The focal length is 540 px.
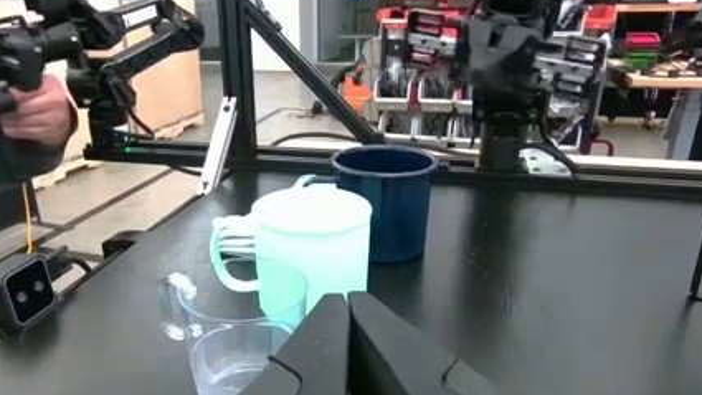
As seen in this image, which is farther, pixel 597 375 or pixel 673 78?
pixel 673 78

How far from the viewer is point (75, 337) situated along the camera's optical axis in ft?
1.25

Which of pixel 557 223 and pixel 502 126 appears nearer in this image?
pixel 557 223

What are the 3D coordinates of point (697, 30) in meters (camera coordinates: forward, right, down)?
(2.609, 1.547, -0.747)

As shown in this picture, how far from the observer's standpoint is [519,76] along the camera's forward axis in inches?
20.26

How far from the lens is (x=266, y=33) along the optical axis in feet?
2.35

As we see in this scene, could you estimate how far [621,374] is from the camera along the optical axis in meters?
0.37

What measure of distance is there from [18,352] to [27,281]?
5.6 centimetres

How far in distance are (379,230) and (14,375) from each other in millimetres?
312

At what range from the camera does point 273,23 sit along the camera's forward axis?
718 mm

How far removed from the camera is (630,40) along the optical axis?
2558 millimetres

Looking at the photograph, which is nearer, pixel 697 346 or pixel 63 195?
pixel 697 346

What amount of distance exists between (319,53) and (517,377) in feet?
14.90

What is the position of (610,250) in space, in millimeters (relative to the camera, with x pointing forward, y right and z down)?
(545, 249, 52)

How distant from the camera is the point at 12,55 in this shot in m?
0.50

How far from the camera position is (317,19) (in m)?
4.59

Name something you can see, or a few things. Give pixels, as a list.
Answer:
- hand-held controller [9, 45]
- clear cup [223, 334]

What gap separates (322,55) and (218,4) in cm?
407.4
